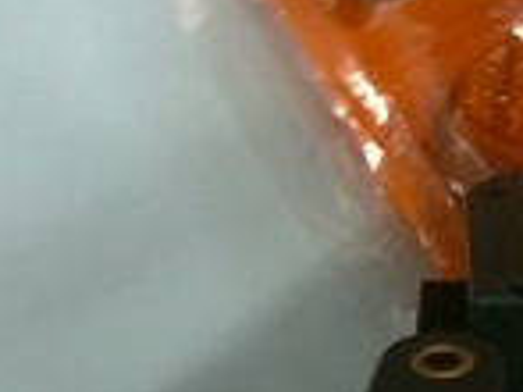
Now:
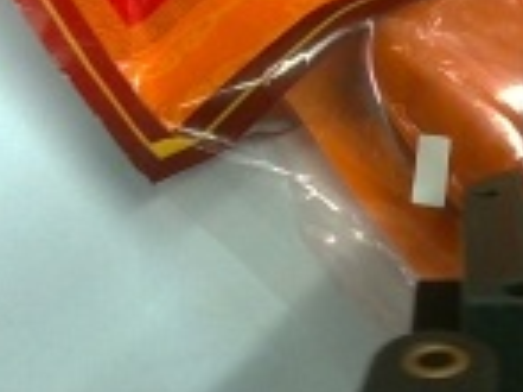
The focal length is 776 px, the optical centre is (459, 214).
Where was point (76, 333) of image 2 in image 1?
out of view
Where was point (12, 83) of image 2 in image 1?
out of view
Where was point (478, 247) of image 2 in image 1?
on the gripper
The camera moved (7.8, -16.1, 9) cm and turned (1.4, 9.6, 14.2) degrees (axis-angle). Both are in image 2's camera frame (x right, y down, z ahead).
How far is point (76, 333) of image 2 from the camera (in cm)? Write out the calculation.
Same point in image 1: out of view, so can't triangulate
Depth ≈ 10.8 cm
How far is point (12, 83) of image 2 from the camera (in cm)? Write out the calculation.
Same point in image 1: out of view, so can't triangulate
Depth ≈ 12.1 cm
